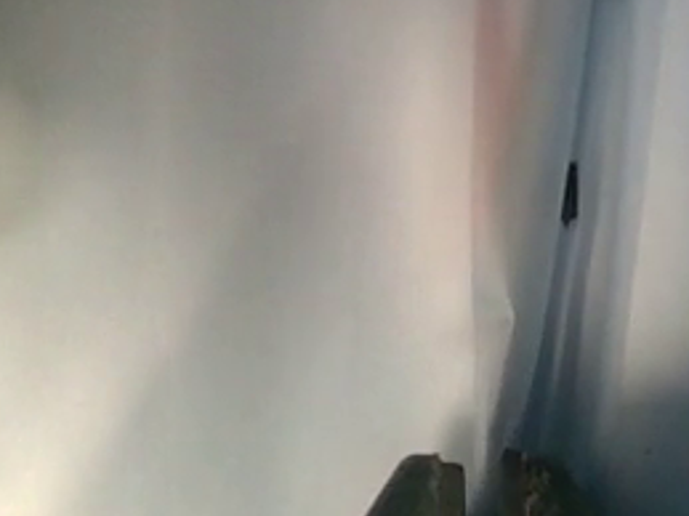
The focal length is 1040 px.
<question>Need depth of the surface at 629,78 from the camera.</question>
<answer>3 inches from the camera.</answer>
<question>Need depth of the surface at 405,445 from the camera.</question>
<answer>4 inches from the camera.</answer>
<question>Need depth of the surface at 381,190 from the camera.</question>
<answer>4 inches from the camera.</answer>
